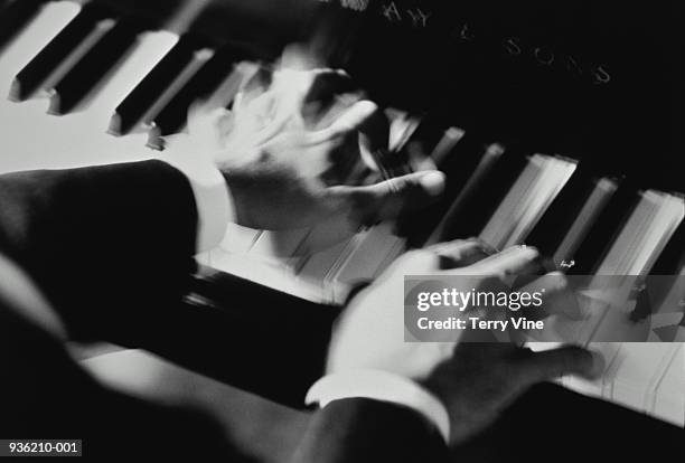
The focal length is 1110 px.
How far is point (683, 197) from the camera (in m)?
0.690
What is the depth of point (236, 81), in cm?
81.5
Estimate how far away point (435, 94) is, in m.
0.754
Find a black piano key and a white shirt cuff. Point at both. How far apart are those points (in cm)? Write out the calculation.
Black piano key: pixel (452, 189), depth ≈ 72.5 cm
White shirt cuff: pixel (381, 393), depth ≈ 63.1 cm
Offset across the image ≈ 12.9 cm
Depth offset = 72.5 − 63.1 = 9.4 cm
Total distance = √(offset across the image² + depth offset²) = √(12.9² + 9.4²) = 16.0 cm
